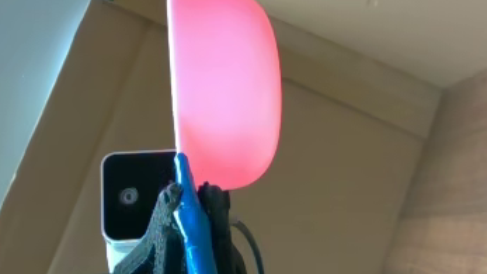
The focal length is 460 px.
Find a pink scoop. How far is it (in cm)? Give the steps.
Pixel: (223, 51)
Edges: (171, 87), (279, 81)
Size in the image = √((279 − 171)² + (87 − 81)²) = 108 px
Real size ≈ 3.1 cm
Distance from the camera = focal length × real size ÷ size in the image = 460 × 3.1 ÷ 108 = 13.2 cm
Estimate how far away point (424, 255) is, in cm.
74.4
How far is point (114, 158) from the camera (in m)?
0.215
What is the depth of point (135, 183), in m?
0.213
